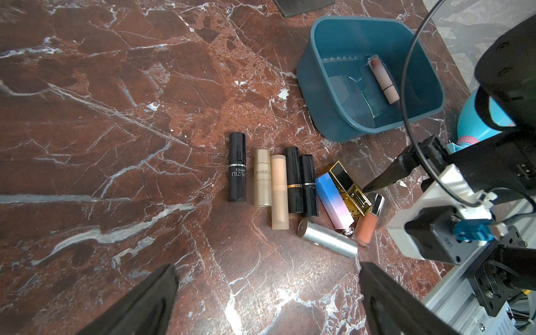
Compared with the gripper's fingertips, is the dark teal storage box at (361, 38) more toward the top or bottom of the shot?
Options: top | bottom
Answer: top
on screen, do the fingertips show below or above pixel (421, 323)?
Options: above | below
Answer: above
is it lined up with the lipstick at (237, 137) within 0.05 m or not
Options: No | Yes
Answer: Yes
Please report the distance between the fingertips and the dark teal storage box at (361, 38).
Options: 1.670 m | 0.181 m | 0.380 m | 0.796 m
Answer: 0.380 m
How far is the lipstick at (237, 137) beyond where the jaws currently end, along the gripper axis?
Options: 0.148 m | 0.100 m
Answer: 0.148 m
